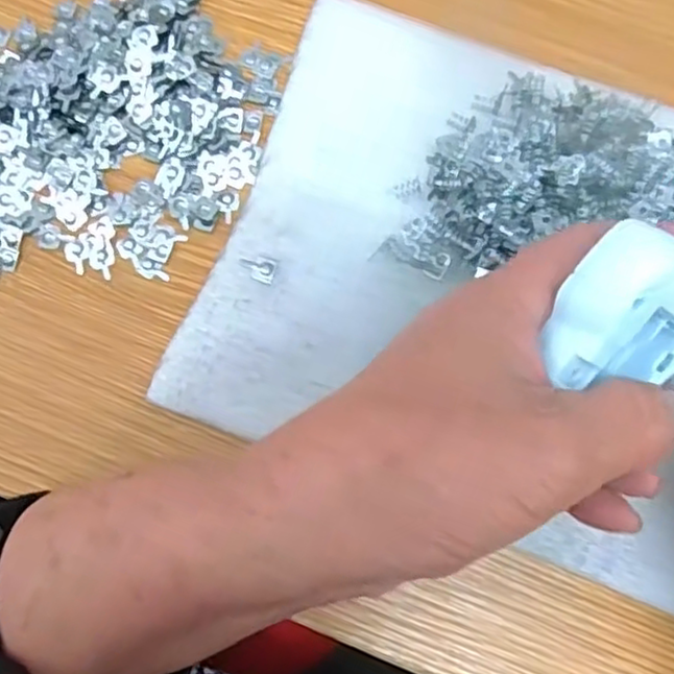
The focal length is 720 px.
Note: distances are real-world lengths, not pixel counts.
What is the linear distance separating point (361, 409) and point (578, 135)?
6.68 inches

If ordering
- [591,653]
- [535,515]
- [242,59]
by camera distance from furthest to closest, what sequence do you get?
[242,59], [591,653], [535,515]

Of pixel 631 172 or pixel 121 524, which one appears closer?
pixel 121 524

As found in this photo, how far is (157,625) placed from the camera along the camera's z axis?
0.596 ft

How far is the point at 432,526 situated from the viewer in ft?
0.553

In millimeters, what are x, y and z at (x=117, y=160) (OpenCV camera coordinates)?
(-92, -74, 298)

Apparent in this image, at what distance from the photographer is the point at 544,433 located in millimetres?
173

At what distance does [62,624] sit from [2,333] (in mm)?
145

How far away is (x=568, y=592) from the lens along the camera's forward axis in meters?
0.266

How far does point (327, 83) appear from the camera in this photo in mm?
295

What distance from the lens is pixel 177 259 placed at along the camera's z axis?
290mm

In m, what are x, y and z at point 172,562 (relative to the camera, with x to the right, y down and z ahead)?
(-0.040, 0.055, 0.173)

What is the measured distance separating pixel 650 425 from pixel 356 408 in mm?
77

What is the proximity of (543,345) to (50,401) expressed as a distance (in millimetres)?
190

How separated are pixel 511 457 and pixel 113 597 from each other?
10.4 centimetres

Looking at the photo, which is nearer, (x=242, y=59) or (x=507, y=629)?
(x=507, y=629)

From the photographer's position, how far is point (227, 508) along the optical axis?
0.571 ft

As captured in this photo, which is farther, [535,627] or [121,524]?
[535,627]

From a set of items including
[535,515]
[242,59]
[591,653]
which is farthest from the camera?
[242,59]

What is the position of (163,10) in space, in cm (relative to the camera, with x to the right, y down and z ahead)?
(-7.5, -14.0, 30.8)

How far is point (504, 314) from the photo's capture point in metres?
0.195

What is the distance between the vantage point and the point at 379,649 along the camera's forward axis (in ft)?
0.872

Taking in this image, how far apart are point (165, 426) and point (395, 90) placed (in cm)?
16.4
